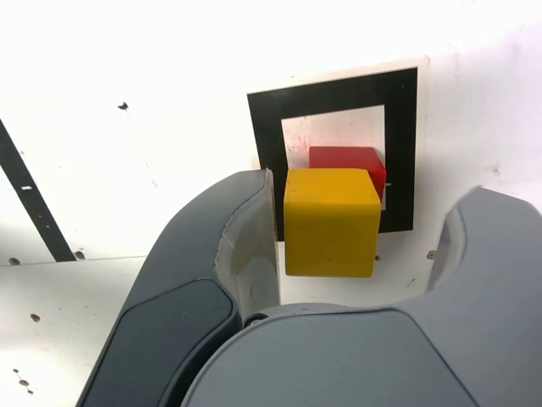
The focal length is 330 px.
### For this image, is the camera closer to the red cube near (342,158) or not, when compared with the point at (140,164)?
Yes

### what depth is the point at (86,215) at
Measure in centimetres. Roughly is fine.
25

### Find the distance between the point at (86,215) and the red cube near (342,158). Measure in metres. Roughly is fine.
0.20

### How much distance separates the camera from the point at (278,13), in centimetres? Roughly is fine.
18

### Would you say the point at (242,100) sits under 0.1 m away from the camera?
No

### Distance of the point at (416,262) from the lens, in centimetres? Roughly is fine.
24

